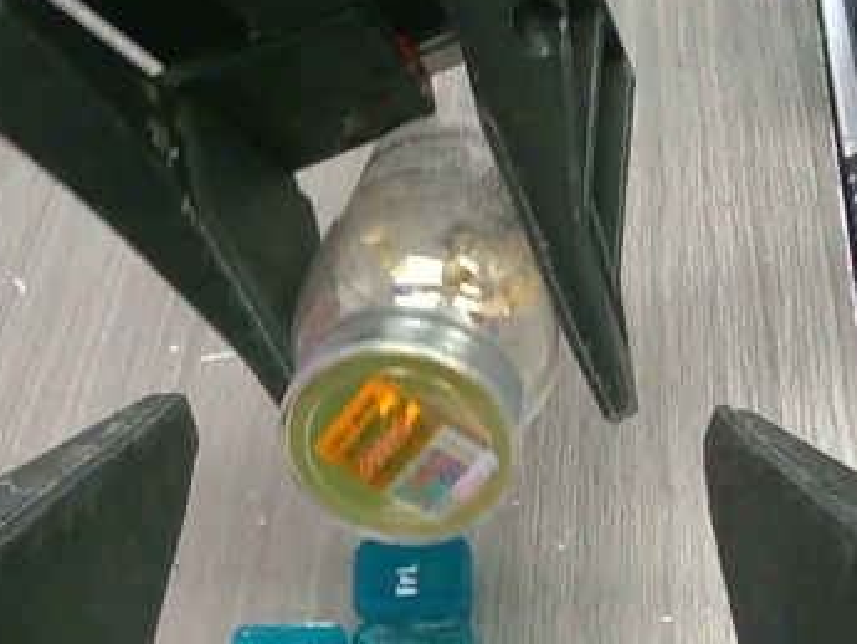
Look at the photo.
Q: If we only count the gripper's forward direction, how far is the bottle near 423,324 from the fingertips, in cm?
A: It's 1.2 centimeters.
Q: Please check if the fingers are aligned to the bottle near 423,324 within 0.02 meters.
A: Yes
